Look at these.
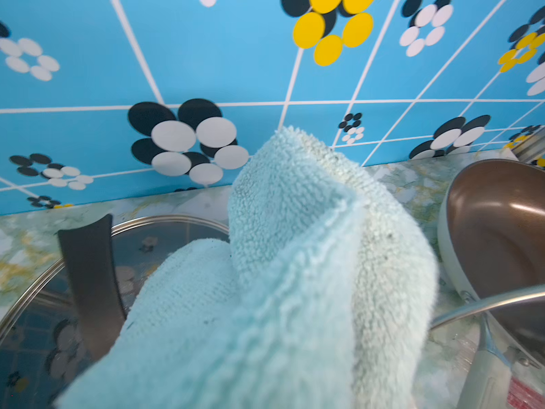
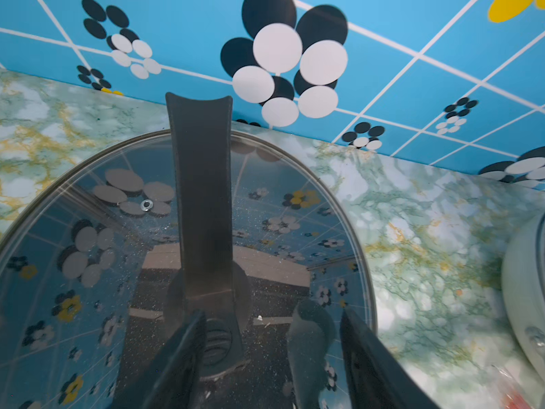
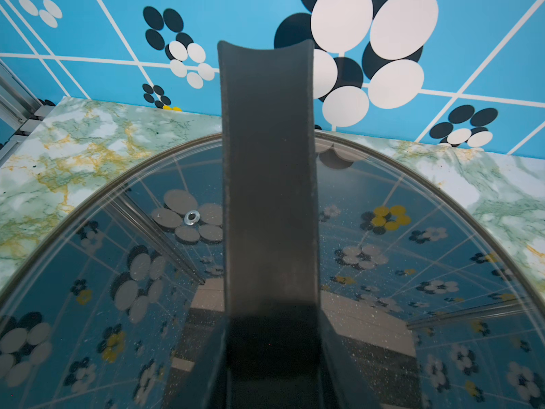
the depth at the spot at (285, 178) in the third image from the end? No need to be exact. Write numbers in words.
Seventy millimetres.

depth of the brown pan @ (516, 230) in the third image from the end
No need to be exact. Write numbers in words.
Four hundred twenty-one millimetres.

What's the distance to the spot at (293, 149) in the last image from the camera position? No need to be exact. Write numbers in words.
Eighty-nine millimetres.

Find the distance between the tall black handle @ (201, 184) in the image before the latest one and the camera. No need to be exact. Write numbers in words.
One hundred forty-three millimetres.

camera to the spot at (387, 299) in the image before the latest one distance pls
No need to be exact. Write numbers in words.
Three hundred thirty-five millimetres.

